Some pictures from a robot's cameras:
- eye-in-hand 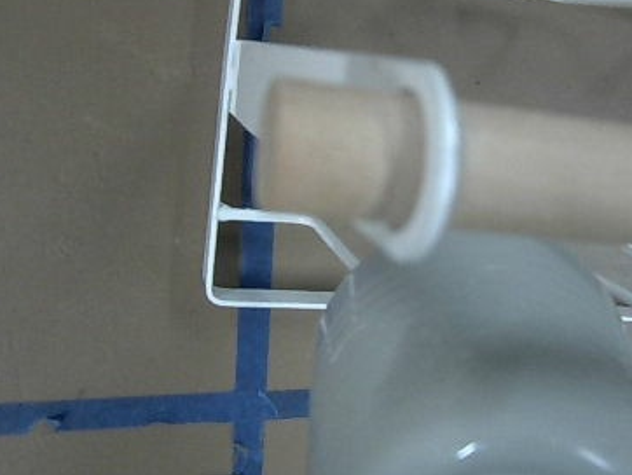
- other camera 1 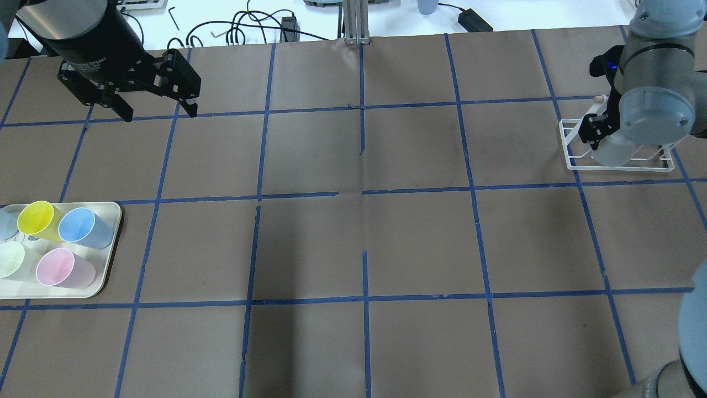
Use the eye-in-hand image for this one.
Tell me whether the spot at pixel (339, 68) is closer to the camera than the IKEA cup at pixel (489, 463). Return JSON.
{"result": true}

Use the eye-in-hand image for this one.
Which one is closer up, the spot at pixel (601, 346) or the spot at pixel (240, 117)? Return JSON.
{"result": "spot at pixel (601, 346)"}

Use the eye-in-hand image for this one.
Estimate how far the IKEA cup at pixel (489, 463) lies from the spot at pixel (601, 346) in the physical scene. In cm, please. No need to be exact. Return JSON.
{"result_cm": 3}

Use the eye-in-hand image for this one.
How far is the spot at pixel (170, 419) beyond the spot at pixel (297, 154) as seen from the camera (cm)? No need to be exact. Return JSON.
{"result_cm": 19}

